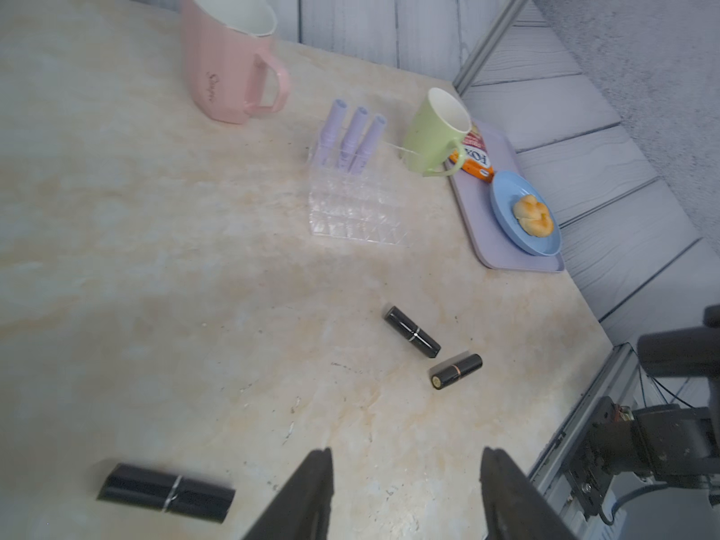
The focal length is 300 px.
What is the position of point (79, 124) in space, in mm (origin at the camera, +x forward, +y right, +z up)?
(315, -248, 121)

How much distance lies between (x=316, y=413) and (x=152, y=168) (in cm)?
27.0

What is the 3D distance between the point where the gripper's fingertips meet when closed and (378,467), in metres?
0.224

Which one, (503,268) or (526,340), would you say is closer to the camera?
(526,340)

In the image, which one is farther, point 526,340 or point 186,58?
point 526,340

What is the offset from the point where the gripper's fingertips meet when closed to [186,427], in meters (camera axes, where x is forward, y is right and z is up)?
(0.149, -0.141, -0.056)

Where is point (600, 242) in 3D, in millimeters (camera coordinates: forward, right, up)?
(630, 550, 59)

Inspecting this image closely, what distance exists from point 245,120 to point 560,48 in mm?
681

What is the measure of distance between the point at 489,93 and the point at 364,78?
1.210 ft

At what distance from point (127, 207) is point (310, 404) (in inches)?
9.05

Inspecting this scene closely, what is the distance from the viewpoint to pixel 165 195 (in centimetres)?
31.7

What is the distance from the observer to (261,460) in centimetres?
24.8

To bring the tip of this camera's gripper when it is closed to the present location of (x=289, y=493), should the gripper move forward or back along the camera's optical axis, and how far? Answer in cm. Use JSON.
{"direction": "back", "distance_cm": 2.0}

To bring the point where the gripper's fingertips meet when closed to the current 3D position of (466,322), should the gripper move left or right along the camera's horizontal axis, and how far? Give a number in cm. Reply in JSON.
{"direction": "right", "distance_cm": 14.2}

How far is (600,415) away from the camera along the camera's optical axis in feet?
1.379

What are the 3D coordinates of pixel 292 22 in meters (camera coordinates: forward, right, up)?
(0.532, -0.105, 0.376)

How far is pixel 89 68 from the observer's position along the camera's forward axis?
1.137ft

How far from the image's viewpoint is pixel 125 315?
259 mm

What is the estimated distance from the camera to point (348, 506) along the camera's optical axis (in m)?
0.255

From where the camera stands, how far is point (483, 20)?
2.293 ft

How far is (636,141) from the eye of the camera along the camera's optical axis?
56.0 centimetres

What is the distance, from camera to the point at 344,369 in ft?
1.019

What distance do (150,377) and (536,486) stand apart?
1.389 ft

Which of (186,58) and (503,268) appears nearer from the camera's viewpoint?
(186,58)

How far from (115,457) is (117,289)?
116mm

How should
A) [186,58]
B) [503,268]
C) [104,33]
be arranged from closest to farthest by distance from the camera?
1. [186,58]
2. [104,33]
3. [503,268]

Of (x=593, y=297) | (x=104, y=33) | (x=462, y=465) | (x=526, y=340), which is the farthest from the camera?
(x=593, y=297)
